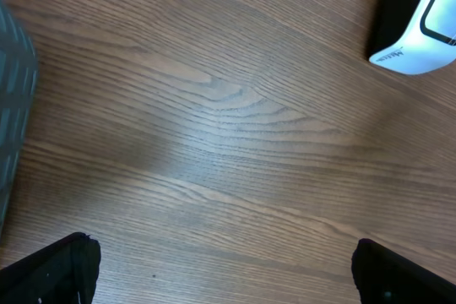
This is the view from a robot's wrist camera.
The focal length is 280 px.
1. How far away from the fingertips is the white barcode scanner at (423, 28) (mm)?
Looks like 345 millimeters.
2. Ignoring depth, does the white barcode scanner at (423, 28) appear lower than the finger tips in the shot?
No.
